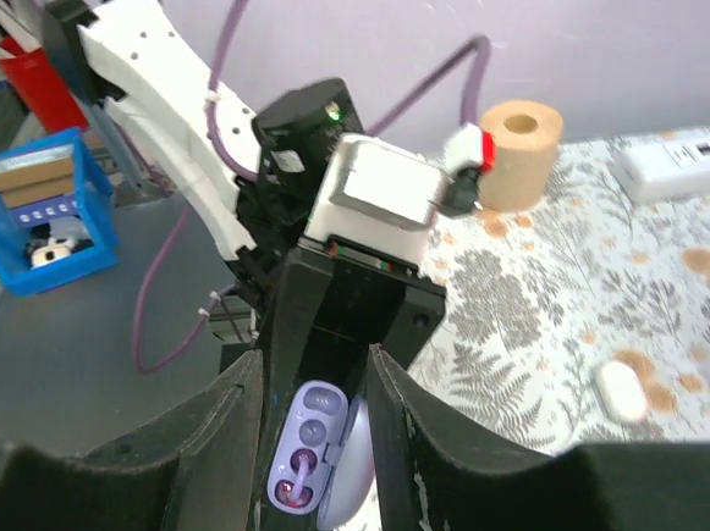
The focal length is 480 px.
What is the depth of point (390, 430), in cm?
10.2
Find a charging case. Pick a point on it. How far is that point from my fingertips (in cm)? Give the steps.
Where the fingertips would meet: pixel (314, 360), depth ≈ 14.9 cm
Charging case: pixel (339, 481), depth ≈ 20.9 cm
Forward = object depth − fingertip depth = 20.9 − 14.9 = 6.0 cm
Right of the fingertips ≈ 1.0 cm
Down from the fingertips ≈ 6.1 cm
Total distance = √(forward² + right² + down²) = √(6.0² + 1.0² + 6.1²) = 8.6 cm
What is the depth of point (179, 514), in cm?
6.2
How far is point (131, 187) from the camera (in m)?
0.818
